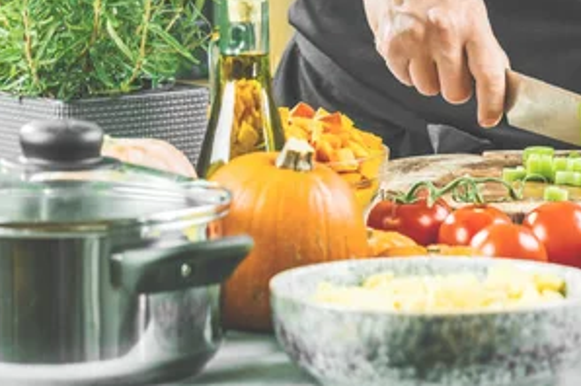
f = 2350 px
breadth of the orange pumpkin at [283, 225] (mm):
133
